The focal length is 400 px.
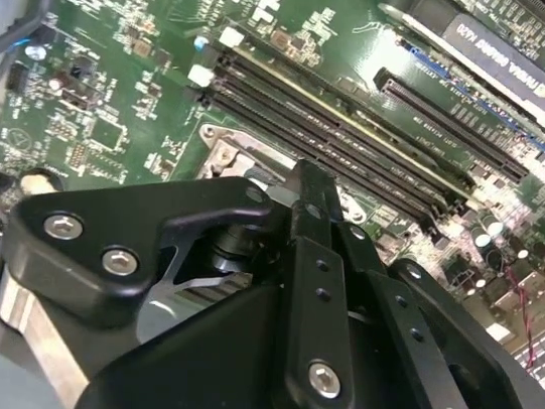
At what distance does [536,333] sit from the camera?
221 mm

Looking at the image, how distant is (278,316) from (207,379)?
0.068ft

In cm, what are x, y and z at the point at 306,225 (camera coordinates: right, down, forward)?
(1.0, 0.6, 11.2)

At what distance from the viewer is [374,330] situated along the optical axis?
88mm

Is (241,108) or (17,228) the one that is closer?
(17,228)

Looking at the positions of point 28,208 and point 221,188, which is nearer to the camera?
point 28,208

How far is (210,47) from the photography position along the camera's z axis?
16.9 centimetres

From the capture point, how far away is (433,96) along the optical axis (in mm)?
190

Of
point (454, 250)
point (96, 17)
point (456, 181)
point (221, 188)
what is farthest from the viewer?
point (454, 250)

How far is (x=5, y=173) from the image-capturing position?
22.9 centimetres

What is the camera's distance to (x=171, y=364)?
62 mm

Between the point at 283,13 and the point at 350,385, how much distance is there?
16.0 centimetres

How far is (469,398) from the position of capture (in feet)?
0.290

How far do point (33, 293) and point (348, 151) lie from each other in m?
0.163

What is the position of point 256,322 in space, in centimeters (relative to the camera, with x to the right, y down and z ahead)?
(-0.3, 2.3, 7.7)

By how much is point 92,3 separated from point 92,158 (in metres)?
0.079

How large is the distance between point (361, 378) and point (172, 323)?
207 millimetres

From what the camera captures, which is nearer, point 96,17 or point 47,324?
point 47,324

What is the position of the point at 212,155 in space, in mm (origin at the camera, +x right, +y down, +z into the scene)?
(-31, -26, 210)

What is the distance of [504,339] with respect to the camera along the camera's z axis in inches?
9.18

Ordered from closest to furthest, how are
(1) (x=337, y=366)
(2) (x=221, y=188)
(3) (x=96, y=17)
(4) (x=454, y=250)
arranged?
(1) (x=337, y=366) < (2) (x=221, y=188) < (3) (x=96, y=17) < (4) (x=454, y=250)

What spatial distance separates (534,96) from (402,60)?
7.5cm

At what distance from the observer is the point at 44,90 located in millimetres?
202
